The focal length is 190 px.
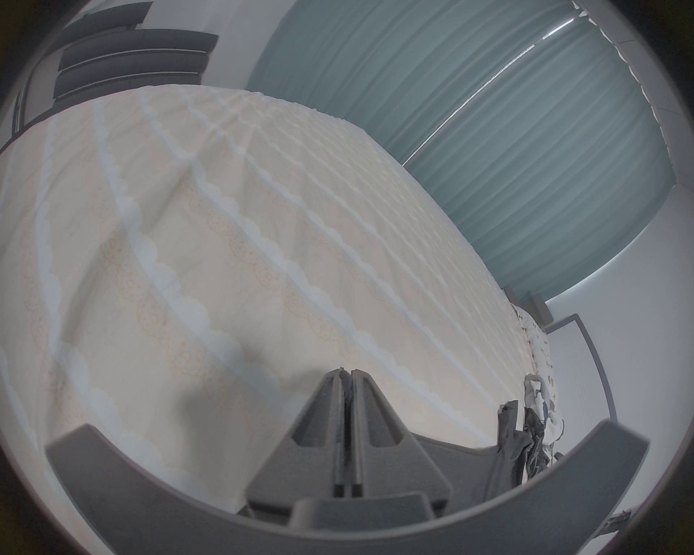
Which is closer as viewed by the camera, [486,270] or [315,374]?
[315,374]

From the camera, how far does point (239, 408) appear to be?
0.272ft

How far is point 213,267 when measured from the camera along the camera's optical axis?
4.43 inches

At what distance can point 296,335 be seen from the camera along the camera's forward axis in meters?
0.127

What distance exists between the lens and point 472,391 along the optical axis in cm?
22.9

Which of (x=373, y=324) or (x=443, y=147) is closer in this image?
(x=373, y=324)

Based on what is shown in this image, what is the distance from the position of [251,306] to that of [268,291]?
0.68 inches

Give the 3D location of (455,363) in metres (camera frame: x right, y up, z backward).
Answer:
(0.160, -0.125, -0.236)

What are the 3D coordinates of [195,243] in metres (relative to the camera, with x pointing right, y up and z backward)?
(-0.108, 0.025, -0.111)

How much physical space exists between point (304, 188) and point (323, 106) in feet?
5.181

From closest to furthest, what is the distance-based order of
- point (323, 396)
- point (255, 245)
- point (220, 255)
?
1. point (323, 396)
2. point (220, 255)
3. point (255, 245)

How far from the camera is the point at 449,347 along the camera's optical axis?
0.805 feet

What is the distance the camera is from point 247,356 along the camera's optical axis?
0.101 metres

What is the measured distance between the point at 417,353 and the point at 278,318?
0.514 ft

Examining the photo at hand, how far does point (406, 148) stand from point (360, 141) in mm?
734

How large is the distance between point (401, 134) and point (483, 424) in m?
1.540

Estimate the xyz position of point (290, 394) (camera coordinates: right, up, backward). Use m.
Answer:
(-0.035, -0.073, -0.104)

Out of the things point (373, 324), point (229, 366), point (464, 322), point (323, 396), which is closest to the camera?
point (323, 396)

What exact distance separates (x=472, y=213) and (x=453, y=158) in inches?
16.64

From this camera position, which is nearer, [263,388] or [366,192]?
[263,388]

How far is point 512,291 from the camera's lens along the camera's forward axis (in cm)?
129.5

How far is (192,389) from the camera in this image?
7.3cm

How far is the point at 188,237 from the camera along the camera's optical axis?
0.358ft
